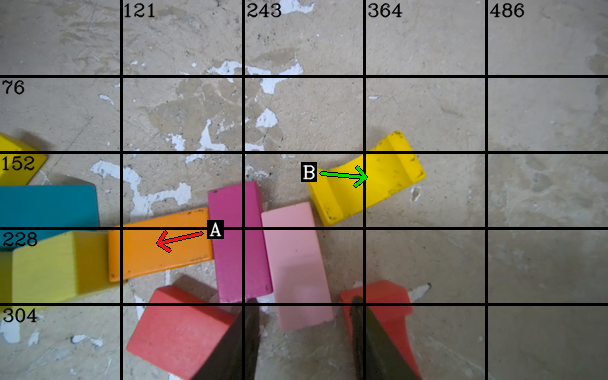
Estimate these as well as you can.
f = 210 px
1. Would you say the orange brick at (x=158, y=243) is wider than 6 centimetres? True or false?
false
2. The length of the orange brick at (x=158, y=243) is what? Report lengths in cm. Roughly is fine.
6 centimetres
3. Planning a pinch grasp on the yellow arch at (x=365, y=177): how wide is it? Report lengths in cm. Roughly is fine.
3 centimetres
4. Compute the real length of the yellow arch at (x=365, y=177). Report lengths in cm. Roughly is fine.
6 centimetres
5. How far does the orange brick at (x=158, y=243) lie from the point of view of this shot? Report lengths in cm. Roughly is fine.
12 centimetres
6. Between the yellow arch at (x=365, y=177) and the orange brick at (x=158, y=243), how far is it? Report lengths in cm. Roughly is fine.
12 centimetres
